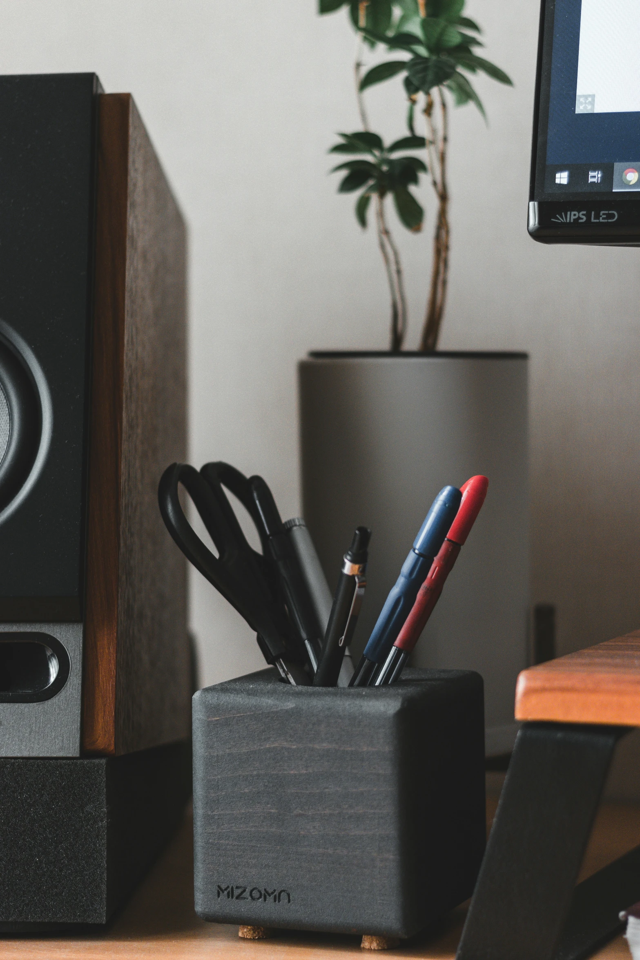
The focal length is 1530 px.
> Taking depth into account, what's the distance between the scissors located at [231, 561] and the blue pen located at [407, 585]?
7.1 centimeters.
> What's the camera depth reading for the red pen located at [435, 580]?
56.7 centimeters.
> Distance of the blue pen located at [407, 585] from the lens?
57.4 centimeters.
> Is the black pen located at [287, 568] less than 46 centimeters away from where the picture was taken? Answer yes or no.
No.
